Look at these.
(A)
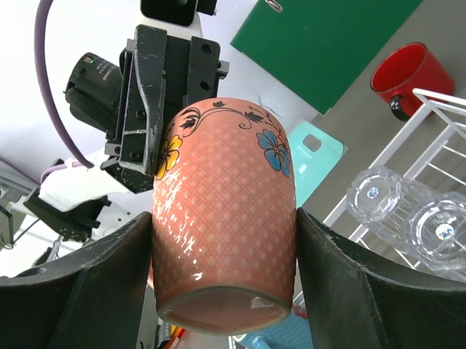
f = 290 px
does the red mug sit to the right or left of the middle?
right
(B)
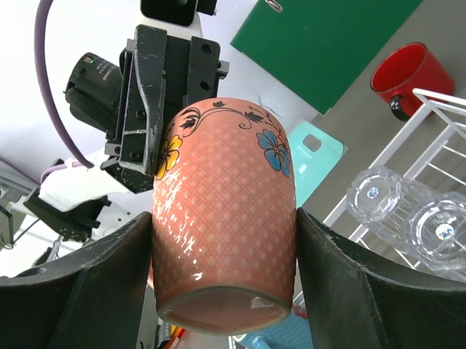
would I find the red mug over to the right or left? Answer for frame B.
right
